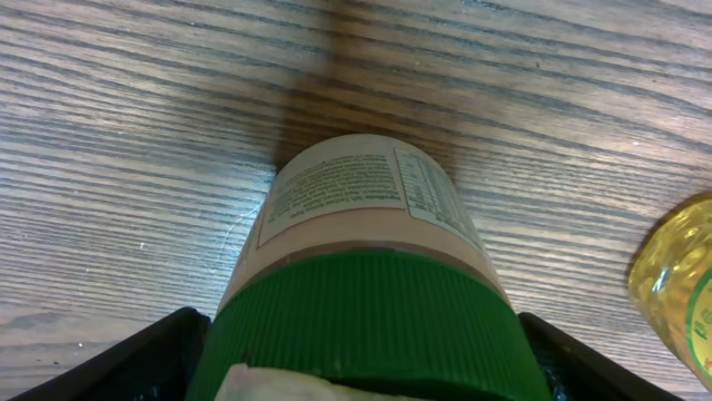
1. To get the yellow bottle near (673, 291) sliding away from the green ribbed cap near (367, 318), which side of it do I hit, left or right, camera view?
left
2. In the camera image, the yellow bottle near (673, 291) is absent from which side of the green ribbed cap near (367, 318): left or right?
left
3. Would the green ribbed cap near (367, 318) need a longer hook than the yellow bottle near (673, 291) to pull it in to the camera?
no
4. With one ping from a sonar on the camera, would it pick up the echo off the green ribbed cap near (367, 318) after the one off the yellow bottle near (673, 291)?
no
